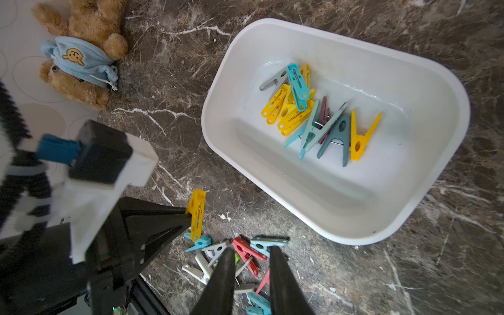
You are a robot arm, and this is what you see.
Relative to my fingertips, how far to the side is the white storage box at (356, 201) in m? A rough figure will do. 0.12 metres to the right
Going 0.2 metres along the direction the fingers point: short of the white storage box still? No
Which side would I find the red clothespin at (263, 282) on relative to my fingers, left or right? Right
